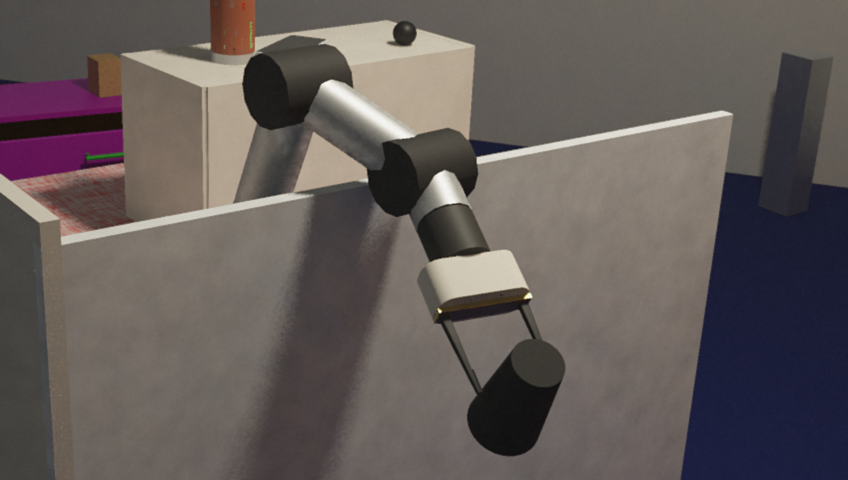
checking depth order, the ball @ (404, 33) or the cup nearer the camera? The cup.
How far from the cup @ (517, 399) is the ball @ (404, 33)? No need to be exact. 1.0 metres.
